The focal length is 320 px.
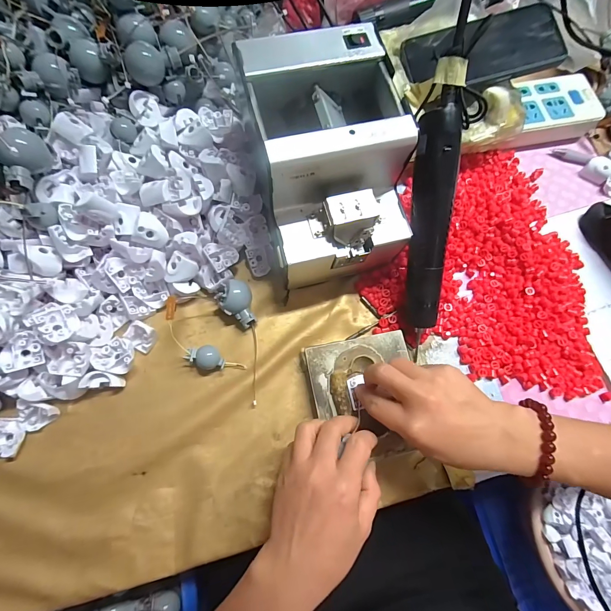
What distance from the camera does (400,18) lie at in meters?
0.408

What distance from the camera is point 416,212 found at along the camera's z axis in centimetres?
31.2

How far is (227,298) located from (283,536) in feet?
0.688

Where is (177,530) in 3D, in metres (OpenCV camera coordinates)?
(-0.120, 0.211, 0.304)

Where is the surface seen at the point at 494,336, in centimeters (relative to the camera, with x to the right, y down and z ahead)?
(21.2, 3.4, 36.3)

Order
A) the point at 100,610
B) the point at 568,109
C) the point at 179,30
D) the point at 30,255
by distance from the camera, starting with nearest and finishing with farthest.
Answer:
the point at 30,255, the point at 179,30, the point at 100,610, the point at 568,109

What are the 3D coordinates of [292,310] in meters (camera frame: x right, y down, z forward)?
(-0.015, 0.005, 0.363)

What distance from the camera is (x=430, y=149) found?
288 mm

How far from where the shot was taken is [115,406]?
1.071ft

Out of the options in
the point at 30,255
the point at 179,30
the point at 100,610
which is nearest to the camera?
the point at 30,255

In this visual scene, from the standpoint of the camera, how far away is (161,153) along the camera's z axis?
333mm

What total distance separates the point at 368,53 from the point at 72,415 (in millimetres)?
438

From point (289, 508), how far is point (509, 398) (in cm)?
26.6

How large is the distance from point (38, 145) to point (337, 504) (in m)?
0.397

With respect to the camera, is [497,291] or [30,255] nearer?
[30,255]

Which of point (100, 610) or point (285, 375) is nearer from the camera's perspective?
point (285, 375)

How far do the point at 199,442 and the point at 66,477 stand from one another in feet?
0.420

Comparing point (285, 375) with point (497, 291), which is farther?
point (497, 291)

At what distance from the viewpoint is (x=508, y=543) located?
2.272 ft

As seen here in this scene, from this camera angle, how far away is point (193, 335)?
13.84 inches

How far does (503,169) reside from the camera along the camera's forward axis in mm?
441

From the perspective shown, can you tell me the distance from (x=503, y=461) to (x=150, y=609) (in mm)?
464

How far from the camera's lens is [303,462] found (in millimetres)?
251
